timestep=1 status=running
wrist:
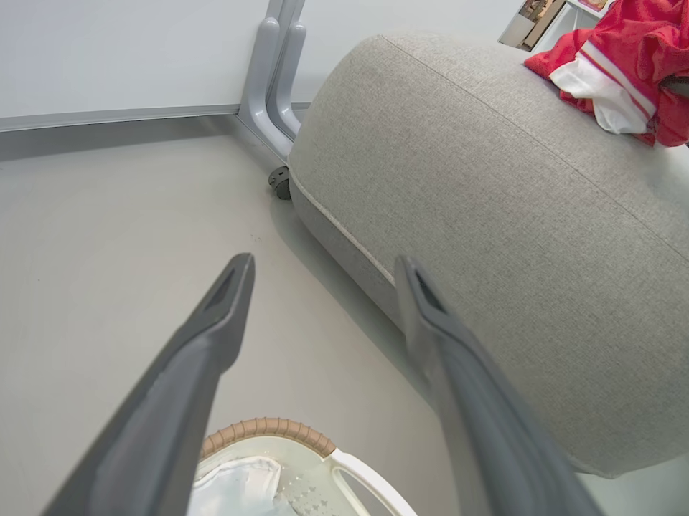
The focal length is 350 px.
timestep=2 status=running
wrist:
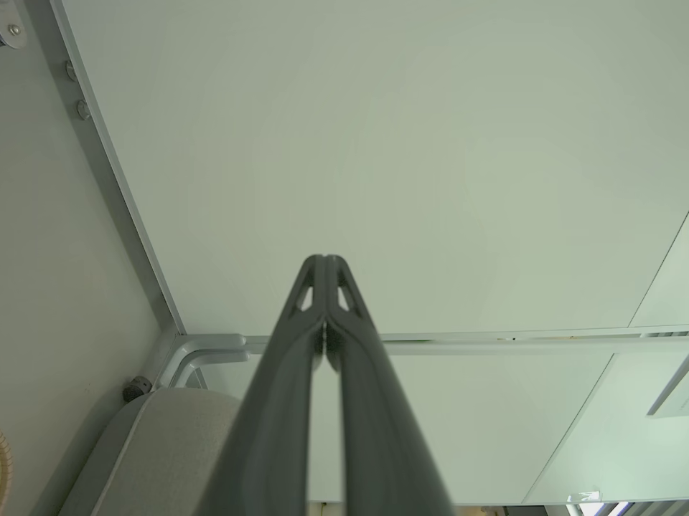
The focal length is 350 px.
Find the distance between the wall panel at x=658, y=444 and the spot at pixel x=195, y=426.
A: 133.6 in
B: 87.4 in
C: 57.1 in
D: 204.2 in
C
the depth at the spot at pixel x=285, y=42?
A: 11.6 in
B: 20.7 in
B
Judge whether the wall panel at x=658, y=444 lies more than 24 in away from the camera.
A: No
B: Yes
B
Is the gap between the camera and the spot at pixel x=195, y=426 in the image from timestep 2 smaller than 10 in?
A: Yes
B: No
B
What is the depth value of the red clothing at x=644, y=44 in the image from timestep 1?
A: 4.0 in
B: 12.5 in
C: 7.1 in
B
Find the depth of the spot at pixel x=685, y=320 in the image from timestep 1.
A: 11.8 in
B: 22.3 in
A
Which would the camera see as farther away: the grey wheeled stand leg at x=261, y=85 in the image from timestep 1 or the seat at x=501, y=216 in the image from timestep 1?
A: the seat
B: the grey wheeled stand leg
B
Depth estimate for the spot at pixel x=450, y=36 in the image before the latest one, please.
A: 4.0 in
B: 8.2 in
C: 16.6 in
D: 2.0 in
C
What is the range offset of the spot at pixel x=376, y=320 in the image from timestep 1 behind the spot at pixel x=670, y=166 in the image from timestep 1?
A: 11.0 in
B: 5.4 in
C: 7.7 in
C
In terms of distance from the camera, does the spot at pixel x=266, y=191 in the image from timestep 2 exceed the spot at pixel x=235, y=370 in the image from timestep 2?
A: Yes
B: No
B
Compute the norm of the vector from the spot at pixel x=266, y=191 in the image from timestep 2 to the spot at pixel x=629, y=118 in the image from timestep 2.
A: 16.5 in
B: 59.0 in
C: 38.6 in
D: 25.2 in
D
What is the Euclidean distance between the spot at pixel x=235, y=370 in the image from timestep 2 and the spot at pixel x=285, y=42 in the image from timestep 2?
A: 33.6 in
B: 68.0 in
A
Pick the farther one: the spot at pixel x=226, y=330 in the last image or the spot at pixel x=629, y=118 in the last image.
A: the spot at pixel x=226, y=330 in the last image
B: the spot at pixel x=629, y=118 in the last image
A
